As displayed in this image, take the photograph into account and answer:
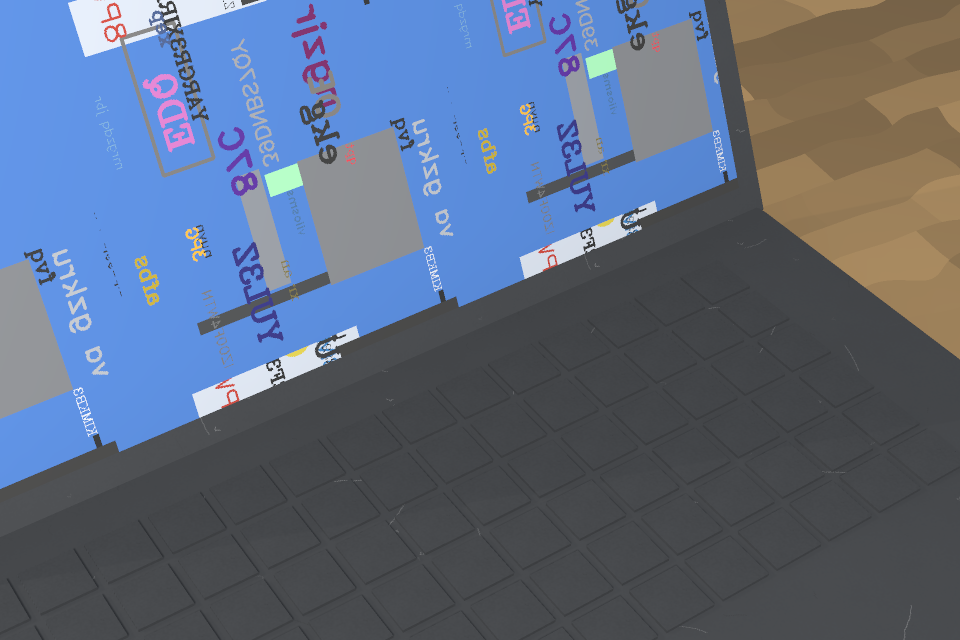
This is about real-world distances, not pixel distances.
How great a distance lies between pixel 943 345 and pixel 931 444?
0.06 m

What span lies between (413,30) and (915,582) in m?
0.21

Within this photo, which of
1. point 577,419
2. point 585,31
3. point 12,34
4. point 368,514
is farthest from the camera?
point 585,31

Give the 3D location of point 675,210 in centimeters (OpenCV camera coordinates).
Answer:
(6.5, -3.7, 54.7)

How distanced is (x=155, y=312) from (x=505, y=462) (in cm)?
10.8

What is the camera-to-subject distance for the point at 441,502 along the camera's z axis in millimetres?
458

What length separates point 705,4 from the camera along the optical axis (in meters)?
0.54

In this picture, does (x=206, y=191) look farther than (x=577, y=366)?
No

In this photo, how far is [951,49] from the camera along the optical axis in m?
0.67

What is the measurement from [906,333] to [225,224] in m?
0.21

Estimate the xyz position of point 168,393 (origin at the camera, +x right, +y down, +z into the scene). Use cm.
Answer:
(-8.9, 2.1, 46.6)

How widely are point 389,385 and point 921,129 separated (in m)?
0.25

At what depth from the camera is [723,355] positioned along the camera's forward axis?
50.7 centimetres

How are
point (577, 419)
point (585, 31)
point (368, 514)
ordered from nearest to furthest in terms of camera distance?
point (368, 514)
point (577, 419)
point (585, 31)

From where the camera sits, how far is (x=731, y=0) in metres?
0.70

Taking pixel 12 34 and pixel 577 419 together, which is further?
pixel 577 419

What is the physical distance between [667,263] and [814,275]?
0.05 metres

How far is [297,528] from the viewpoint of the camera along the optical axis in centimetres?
45.1

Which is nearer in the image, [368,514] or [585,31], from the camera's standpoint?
[368,514]

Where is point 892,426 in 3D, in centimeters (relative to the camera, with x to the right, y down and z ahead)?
(12.2, 3.1, 48.3)

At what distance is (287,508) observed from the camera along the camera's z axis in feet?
1.50

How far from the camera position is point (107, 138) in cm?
44.4

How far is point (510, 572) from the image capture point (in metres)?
0.44
